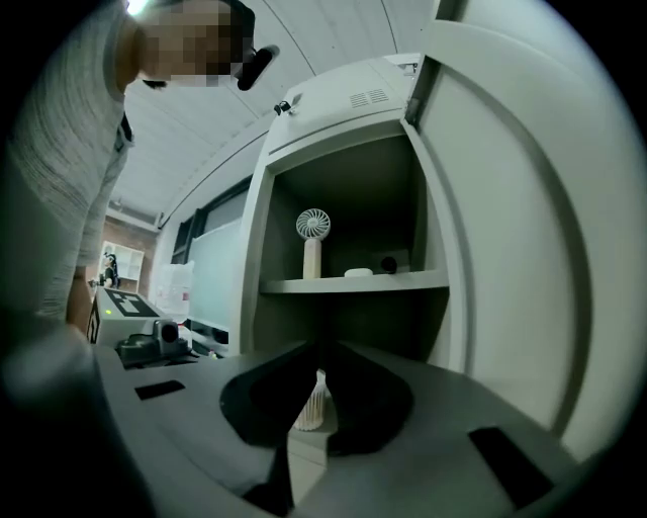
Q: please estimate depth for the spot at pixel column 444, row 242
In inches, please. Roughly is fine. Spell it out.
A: Five inches
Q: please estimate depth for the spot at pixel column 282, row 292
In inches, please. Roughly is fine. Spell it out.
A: Nine inches
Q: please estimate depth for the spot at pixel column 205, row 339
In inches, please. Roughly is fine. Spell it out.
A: Seventy-four inches
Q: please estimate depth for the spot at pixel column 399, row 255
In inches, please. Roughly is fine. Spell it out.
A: Nineteen inches
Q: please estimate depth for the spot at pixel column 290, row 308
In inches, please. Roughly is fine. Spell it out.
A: Fourteen inches
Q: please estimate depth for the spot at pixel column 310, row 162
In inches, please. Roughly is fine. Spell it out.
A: Eleven inches
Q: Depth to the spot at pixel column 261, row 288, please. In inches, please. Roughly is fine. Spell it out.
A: Ten inches
